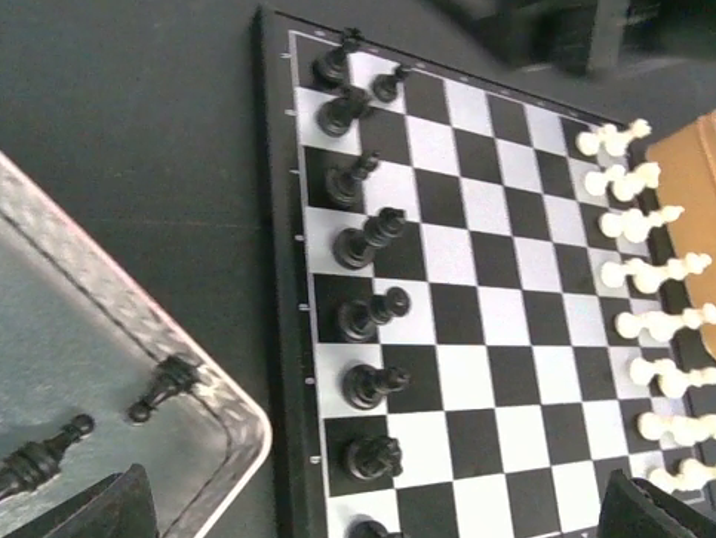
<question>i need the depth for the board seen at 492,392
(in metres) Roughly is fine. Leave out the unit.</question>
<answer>0.28</answer>
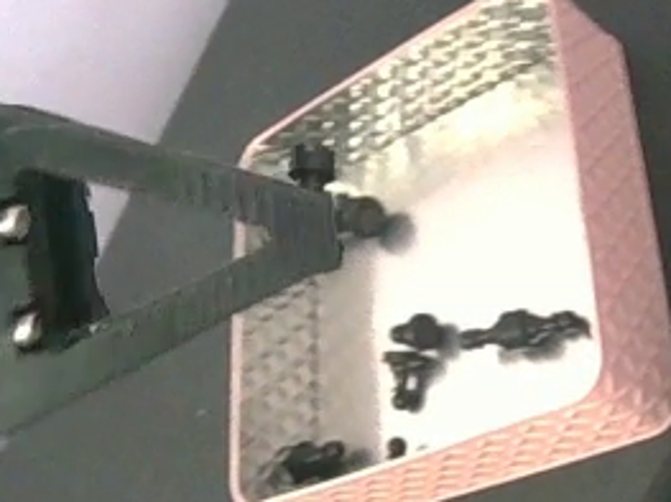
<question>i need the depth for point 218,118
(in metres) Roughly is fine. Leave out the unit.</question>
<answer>0.60</answer>
